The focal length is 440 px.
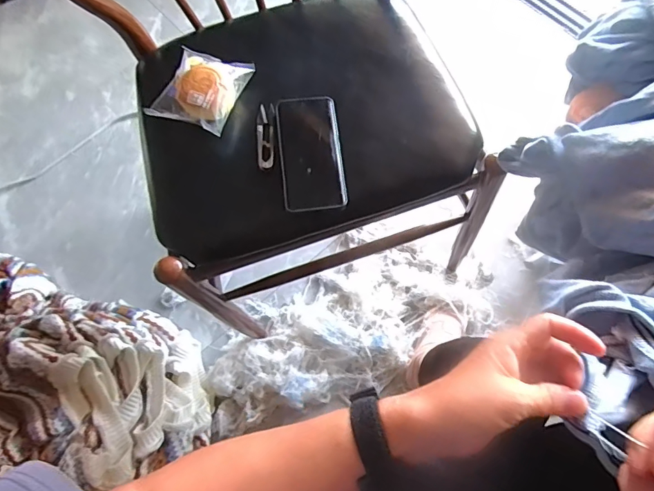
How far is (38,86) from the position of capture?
4.087 ft

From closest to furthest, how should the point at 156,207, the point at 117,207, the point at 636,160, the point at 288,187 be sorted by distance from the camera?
the point at 636,160, the point at 288,187, the point at 156,207, the point at 117,207

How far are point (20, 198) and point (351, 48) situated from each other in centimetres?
87.7

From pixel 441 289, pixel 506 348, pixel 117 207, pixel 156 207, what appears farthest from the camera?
pixel 117 207

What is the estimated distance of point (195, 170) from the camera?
62.3 cm

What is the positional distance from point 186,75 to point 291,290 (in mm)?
489

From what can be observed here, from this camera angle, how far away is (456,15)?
3.411ft

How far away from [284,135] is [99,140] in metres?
0.77

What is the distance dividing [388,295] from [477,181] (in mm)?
384

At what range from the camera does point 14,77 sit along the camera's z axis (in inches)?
49.93

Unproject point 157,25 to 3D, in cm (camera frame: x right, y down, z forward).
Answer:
(-44.0, -58.3, 127.6)

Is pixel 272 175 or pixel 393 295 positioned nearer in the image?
pixel 272 175

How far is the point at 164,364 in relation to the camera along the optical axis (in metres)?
0.83

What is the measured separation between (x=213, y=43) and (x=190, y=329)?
1.808 ft

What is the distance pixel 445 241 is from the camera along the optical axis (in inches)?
36.75

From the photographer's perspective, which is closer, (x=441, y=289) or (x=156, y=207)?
(x=156, y=207)

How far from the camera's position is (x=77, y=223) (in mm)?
1073

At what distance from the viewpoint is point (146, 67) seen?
0.69m

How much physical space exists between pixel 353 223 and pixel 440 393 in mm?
317

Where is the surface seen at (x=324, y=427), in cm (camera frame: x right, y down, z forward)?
(0.0, 12.5, 30.2)

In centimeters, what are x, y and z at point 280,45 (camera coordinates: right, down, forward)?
(-6.1, -28.4, 65.9)

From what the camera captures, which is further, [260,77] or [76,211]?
[76,211]

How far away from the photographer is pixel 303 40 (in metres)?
0.65
